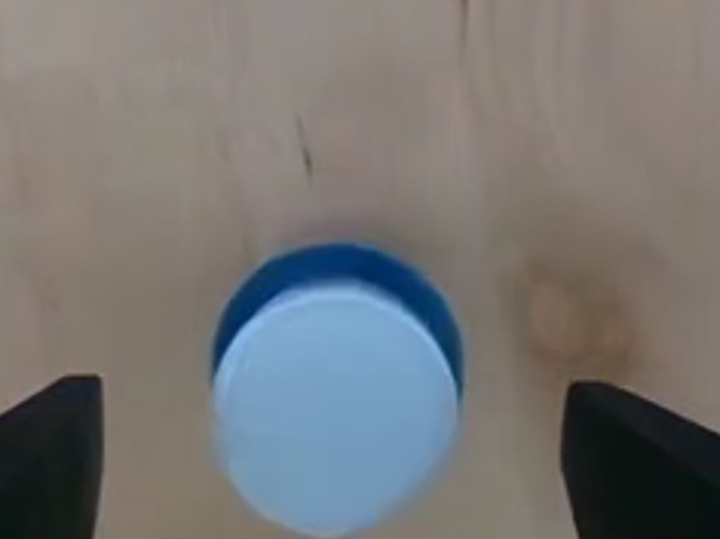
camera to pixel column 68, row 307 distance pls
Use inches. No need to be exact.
8
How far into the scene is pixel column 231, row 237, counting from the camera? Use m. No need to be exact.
0.20
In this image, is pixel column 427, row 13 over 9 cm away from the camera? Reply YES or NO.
YES
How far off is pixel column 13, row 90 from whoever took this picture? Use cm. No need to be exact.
20
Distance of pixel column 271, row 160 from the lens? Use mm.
203
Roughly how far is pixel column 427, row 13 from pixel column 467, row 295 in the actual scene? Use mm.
57
